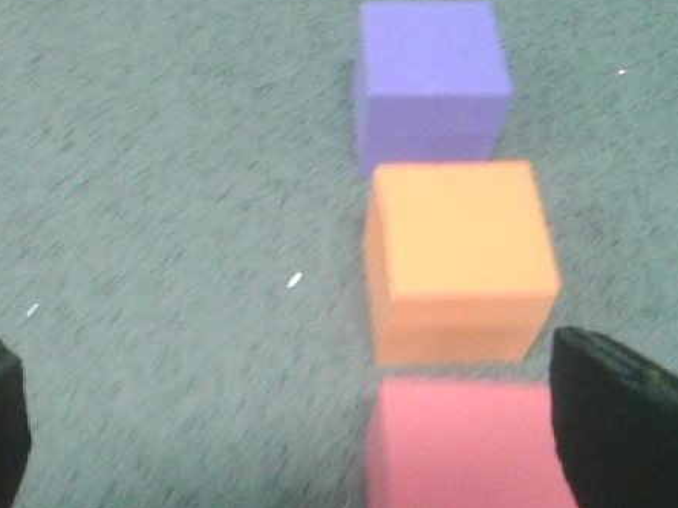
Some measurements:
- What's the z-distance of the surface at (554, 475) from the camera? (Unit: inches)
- Maybe 9.2in.
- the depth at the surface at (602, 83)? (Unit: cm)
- About 41.2cm.
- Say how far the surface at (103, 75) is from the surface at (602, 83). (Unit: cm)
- Approximately 26.8cm.
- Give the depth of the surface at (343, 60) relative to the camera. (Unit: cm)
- The surface at (343, 60) sits about 41.0cm away.
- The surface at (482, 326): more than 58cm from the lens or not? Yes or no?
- No.
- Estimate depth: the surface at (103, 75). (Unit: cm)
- 39.3cm, roughly.
